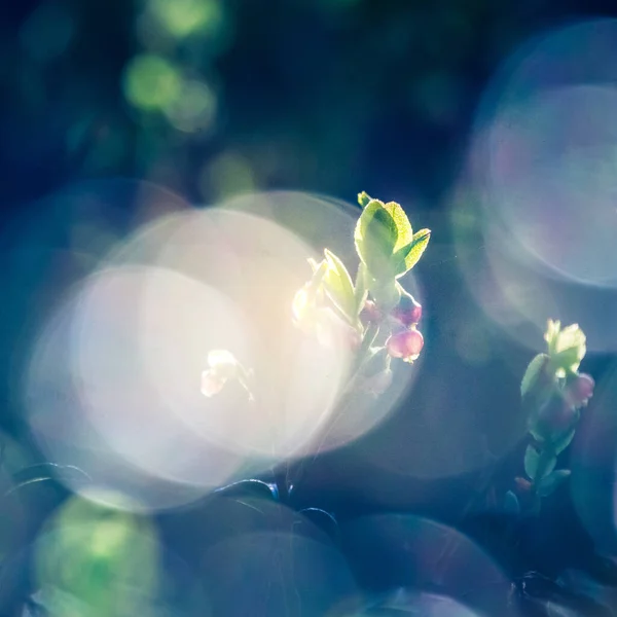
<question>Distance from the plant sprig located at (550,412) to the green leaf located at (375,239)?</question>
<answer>Approximately 3 in.</answer>
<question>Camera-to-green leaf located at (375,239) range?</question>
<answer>Roughly 8 in from the viewpoint.</answer>
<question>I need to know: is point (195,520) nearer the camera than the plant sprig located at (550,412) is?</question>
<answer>Yes.</answer>
